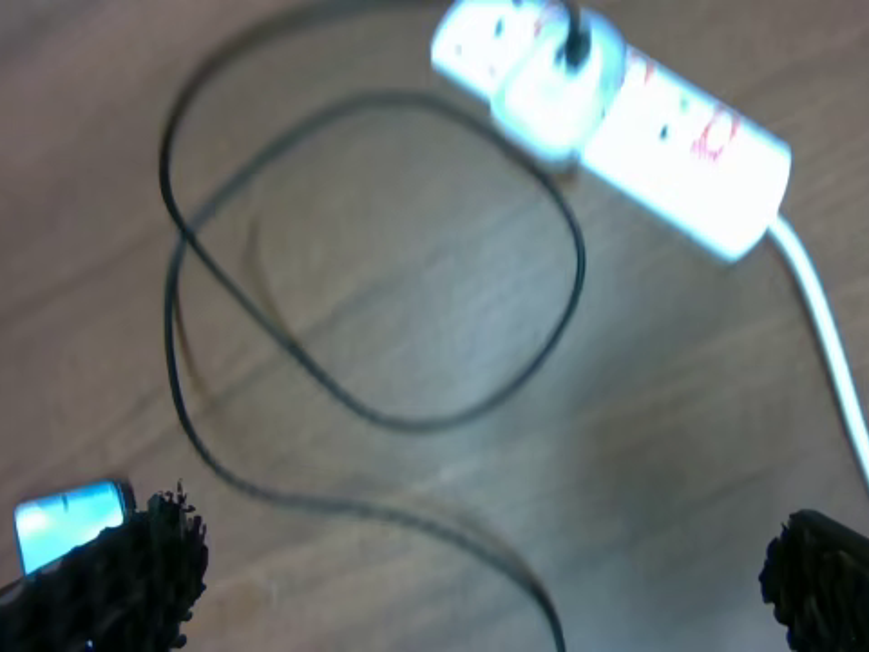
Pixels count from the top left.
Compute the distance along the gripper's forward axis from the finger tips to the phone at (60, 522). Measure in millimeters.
Around 197 mm forward.
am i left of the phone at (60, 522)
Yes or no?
No.
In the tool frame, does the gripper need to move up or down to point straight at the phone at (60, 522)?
It's down in the gripper's frame.
